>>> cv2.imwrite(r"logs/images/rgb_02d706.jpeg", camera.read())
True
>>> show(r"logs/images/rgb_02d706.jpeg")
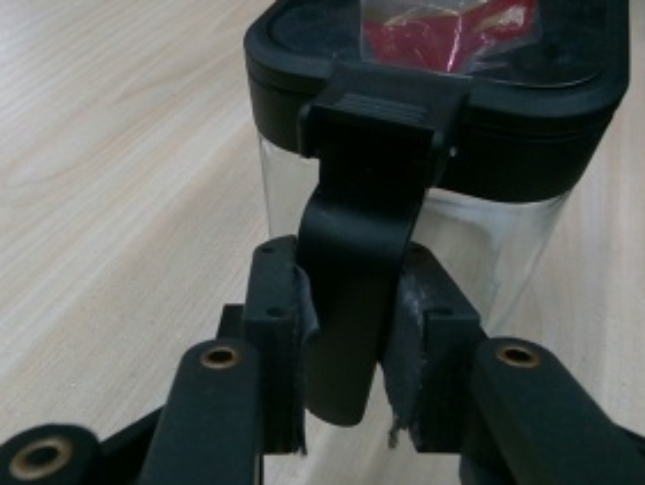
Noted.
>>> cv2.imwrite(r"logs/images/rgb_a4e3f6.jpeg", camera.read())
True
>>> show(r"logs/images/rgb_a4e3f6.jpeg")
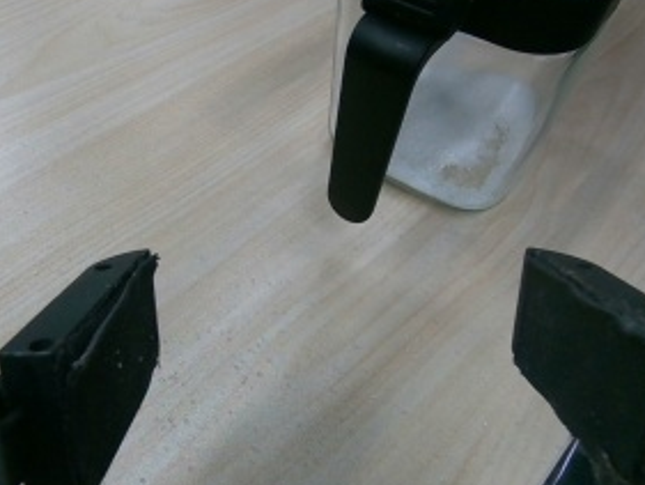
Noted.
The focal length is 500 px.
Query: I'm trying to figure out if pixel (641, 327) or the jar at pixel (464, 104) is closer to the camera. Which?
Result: pixel (641, 327)
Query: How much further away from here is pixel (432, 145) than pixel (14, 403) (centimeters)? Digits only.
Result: 9.7
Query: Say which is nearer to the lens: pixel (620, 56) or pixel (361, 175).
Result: pixel (361, 175)
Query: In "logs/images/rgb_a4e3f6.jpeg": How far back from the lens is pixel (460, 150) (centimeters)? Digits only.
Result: 15.8
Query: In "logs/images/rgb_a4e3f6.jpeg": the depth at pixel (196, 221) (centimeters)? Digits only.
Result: 17.3
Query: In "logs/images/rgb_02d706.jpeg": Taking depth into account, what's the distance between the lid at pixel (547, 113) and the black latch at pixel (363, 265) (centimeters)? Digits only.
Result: 3.5
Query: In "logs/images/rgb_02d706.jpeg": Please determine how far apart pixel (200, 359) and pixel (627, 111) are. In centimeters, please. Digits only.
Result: 25.1
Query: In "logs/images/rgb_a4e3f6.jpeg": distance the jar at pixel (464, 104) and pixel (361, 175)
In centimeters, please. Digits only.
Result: 3.8
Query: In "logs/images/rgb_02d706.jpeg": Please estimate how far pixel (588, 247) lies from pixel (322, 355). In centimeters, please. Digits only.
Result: 13.5
